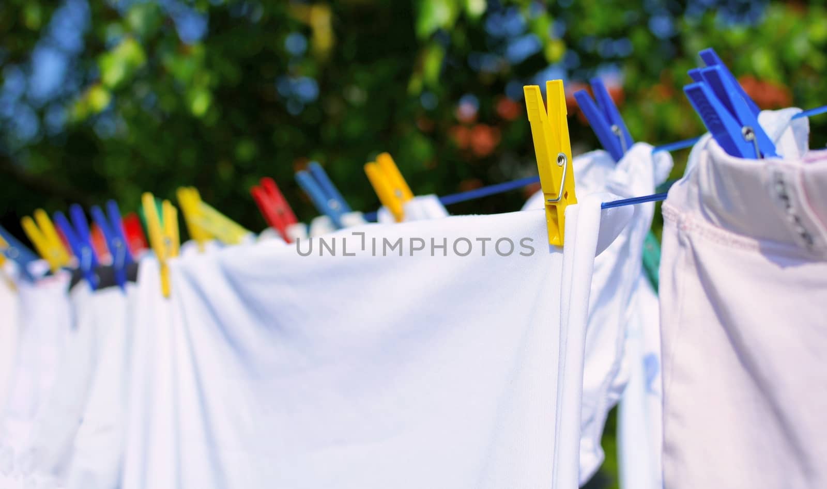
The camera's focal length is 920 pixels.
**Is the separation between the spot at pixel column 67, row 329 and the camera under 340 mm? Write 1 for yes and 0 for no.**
0

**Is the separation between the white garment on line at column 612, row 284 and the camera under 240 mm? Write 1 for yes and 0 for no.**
0

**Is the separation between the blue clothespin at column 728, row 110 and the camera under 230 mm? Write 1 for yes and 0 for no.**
0

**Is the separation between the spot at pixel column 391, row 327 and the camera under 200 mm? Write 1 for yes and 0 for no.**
0

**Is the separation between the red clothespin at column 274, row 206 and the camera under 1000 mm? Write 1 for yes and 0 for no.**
1

